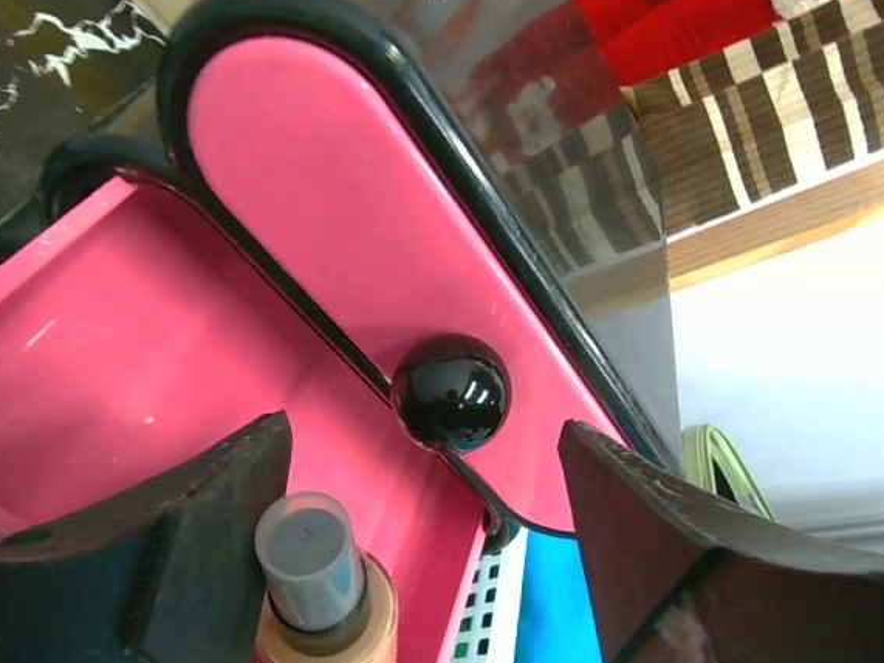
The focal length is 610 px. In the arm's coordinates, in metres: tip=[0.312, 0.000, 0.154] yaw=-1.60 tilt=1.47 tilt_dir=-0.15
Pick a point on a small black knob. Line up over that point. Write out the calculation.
Small black knob: at (451, 391)
Where the gripper would land: (429, 435)
Error right in the image ≈ -0.003 m
Error up in the image ≈ 0.008 m
Image right, in the arm's axes = (cos(yaw), sin(yaw)) = (cos(-1.60), sin(-1.60)) = (-0.029, -1.000)
Image up, in the arm's axes = (-sin(yaw), cos(yaw)) = (1.000, -0.029)
Move = error right * image right + error up * image up = -0.003 * (-0.029, -1.000) + 0.008 * (1.000, -0.029) = (0.008, 0.003) m
Goal = tip + move = (0.312, 0.000) + (0.008, 0.003) = (0.320, 0.003) m
Length of the move = sqrt(0.008^2 + 0.003^2) = 0.009 m
Lined up already (within 0.02 m)? 0.009 < 0.02, so yes
